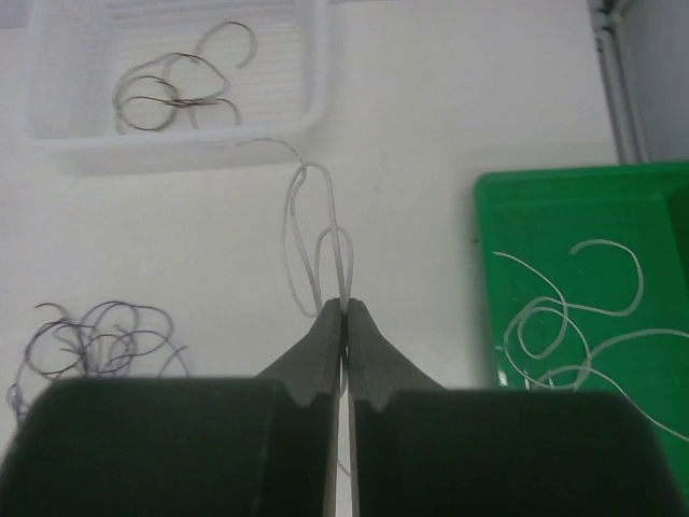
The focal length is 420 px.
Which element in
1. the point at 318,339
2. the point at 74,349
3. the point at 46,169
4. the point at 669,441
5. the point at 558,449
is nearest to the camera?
the point at 558,449

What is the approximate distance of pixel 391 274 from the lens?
1.709 ft

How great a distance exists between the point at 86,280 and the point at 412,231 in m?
0.424

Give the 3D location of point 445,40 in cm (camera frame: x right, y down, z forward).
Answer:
(14.1, -32.1, 62.1)

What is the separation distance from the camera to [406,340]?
49.6 centimetres

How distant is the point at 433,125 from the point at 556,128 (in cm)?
16.6

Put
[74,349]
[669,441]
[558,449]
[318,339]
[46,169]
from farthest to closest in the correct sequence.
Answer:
1. [46,169]
2. [74,349]
3. [669,441]
4. [318,339]
5. [558,449]

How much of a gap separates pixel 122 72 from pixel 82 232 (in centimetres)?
23.9

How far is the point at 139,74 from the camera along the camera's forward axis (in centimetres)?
61.5

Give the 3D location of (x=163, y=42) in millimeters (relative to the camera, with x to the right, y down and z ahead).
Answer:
(-280, -322, 627)

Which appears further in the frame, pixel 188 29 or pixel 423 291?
pixel 188 29

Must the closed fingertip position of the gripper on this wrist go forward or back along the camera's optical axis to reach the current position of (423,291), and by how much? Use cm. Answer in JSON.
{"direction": "forward", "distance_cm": 36.4}

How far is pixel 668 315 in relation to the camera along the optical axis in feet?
1.590

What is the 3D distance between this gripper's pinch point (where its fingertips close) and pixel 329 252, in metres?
0.385

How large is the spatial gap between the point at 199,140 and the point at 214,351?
0.803 ft

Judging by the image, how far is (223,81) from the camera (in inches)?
23.96

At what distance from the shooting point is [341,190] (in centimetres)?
55.7

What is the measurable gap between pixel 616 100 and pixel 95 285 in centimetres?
76.0

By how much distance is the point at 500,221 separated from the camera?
1.725ft

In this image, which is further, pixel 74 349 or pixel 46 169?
pixel 46 169

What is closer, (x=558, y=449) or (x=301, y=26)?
(x=558, y=449)

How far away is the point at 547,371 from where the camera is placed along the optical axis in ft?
1.541

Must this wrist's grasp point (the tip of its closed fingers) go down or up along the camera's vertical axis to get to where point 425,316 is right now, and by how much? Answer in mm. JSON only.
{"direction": "down", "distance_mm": 52}

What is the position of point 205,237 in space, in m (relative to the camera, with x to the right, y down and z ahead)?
(-0.188, -0.027, 0.545)

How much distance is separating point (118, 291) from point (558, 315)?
0.538m

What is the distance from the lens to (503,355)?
1.518 feet

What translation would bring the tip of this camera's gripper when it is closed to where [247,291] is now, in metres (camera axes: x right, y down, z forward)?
(-0.126, 0.024, 0.373)
